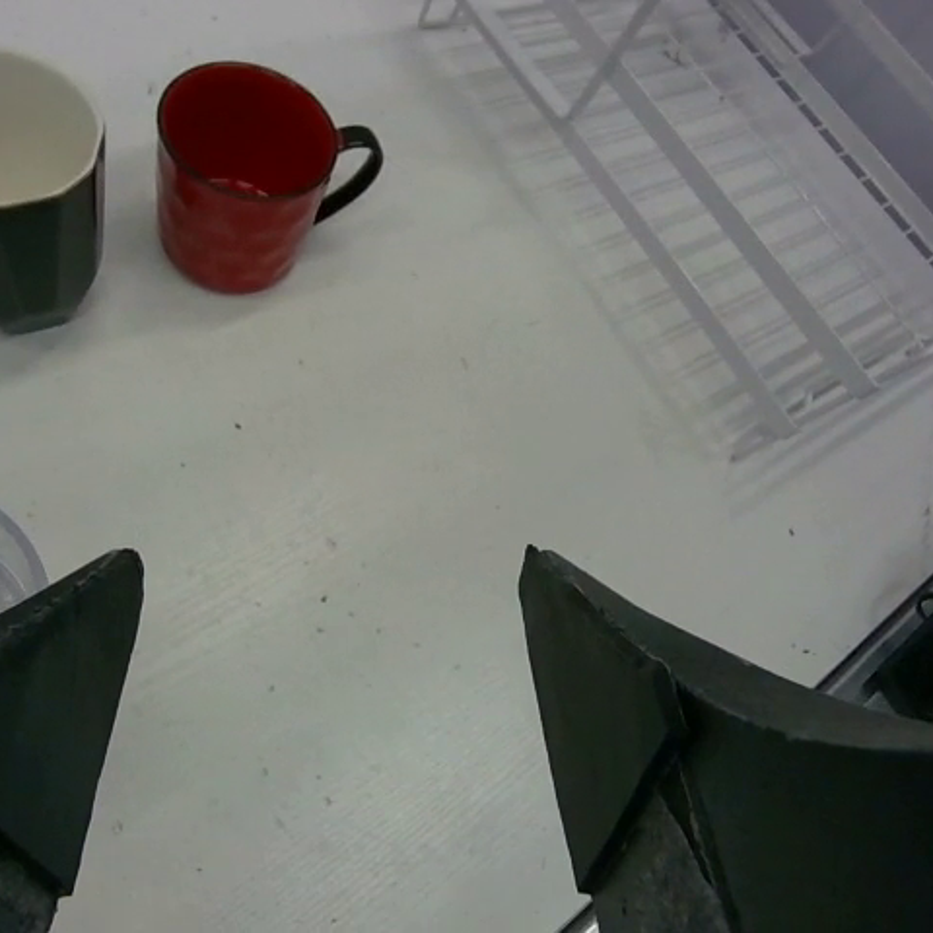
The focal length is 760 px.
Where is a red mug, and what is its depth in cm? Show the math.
Position in the image: (251, 146)
Endpoints: (182, 271), (301, 86)
Apparent span = √((301 − 182)² + (271 − 86)²) = 220 px
Physical span ≈ 11.4 cm
Depth = focal length × physical span / apparent span = 760 × 11.4 / 220 = 39.4 cm
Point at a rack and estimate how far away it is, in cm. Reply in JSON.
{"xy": [636, 86], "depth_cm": 43.4}
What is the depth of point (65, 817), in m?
0.115
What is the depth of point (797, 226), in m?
0.605
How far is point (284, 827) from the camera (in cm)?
33.5
